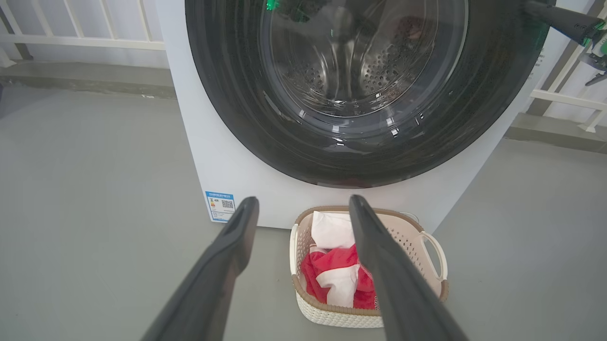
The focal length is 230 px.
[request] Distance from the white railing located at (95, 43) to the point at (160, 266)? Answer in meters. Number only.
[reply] 1.386
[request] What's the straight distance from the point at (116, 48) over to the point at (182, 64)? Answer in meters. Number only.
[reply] 1.390
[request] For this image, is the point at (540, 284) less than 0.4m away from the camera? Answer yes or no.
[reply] no
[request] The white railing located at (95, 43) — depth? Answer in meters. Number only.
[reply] 1.179
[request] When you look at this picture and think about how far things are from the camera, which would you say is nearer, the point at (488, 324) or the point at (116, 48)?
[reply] point at (488, 324)
